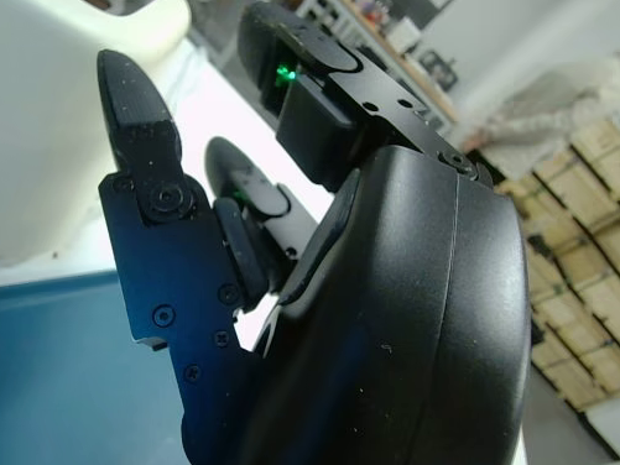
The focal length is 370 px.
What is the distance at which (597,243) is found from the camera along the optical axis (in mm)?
2808

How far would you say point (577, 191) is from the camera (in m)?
2.783

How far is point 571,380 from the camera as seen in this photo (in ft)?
10.365

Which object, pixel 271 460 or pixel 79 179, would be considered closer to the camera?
pixel 271 460

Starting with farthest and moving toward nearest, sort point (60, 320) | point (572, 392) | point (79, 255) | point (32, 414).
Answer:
point (572, 392), point (79, 255), point (60, 320), point (32, 414)

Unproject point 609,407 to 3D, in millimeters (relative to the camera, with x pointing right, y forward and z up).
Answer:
(2306, 3103, -1356)

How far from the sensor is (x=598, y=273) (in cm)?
285.1

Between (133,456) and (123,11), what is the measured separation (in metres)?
0.224

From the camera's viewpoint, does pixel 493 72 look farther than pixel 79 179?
Yes

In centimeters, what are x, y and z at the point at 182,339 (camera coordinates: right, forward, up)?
(-2.5, 7.1, -2.1)

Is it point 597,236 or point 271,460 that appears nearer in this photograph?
point 271,460

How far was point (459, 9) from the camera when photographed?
327.4 cm

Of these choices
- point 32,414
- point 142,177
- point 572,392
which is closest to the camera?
point 142,177

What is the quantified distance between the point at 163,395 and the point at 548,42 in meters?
3.796

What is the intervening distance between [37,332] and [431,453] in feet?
0.737

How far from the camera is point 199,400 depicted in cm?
6.9

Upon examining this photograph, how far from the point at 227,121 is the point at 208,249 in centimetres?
44.8

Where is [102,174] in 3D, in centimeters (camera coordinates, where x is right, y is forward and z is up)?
(-11.9, 20.2, 3.3)

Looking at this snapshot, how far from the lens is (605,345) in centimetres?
296.3

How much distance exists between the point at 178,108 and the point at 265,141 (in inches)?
5.39

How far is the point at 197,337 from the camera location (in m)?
0.072

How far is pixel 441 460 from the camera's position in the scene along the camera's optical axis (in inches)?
2.26
